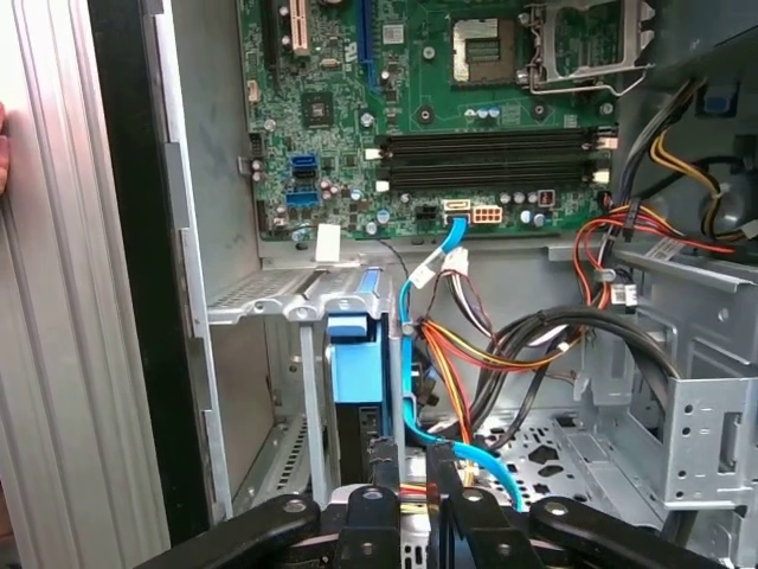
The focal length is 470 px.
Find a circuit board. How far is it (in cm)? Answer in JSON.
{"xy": [364, 70], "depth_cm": 31.2}
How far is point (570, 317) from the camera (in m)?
0.287
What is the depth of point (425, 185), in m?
0.319
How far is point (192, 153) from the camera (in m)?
0.244
